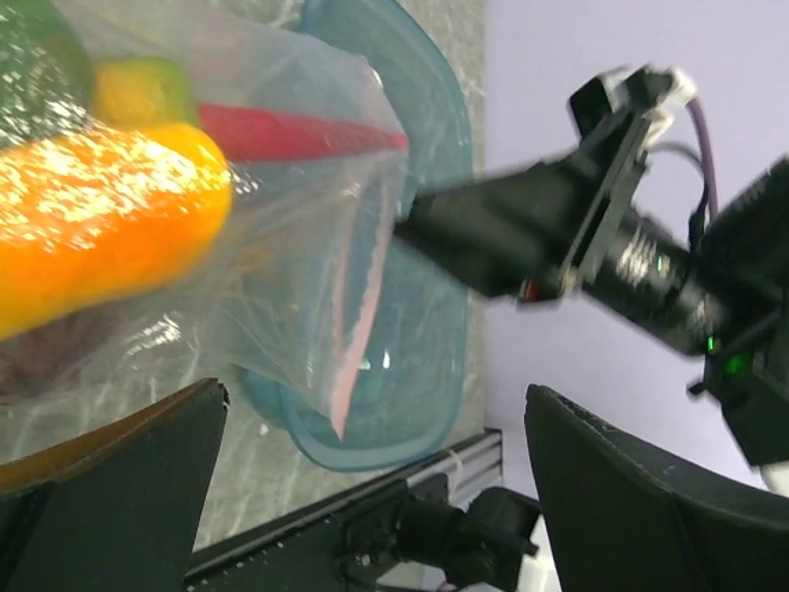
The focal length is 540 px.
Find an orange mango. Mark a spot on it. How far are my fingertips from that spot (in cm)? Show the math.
Where the fingertips would meet: pixel (374, 394), depth ≈ 14.9 cm
Orange mango: pixel (84, 224), depth ≈ 18.0 cm
Ahead = object depth - fingertip depth = 18.0 - 14.9 = 3.1 cm
Right of the fingertips ≈ -9.9 cm
Down from the fingertips ≈ -5.3 cm
Distance = √(ahead² + right² + down²) = √(3.1² + (-9.9)² + (-5.3)²) = 11.6 cm
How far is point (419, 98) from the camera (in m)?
0.604
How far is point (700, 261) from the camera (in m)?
0.307
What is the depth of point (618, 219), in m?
0.281
